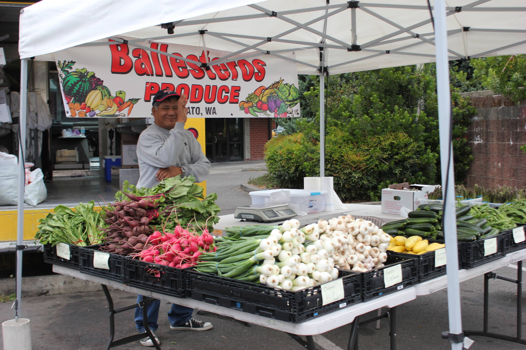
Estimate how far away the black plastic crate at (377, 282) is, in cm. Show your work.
Endpoints: (361, 282), (417, 263)
Physical span ≈ 33.4 cm
Span in pixels = √((417 - 361)² + (282 - 263)²) = 59 px
Focal length ≈ 430 px
Depth = focal length × physical span / span in pixels = 430 × 33.4 / 59 = 243.4 cm
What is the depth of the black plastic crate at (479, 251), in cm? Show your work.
Endpoints: (458, 256), (504, 247)
Physical span ≈ 32.2 cm
Span in pixels = √((504 - 458)² + (256 - 247)²) = 47 px
Depth = focal length × physical span / span in pixels = 430 × 32.2 / 47 = 294.6 cm
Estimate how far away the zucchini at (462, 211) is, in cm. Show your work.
Endpoints: (455, 213), (470, 209)
Physical span ≈ 12.9 cm
Span in pixels = √((470 - 455)² + (213 - 209)²) = 16 px
Depth = focal length × physical span / span in pixels = 430 × 12.9 / 16 = 346.7 cm
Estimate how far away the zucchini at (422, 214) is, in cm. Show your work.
Endpoints: (407, 214), (436, 214)
Physical span ≈ 24.1 cm
Span in pixels = 436 - 407 = 29 px
Depth = focal length × physical span / span in pixels = 430 × 24.1 / 29 = 357.3 cm
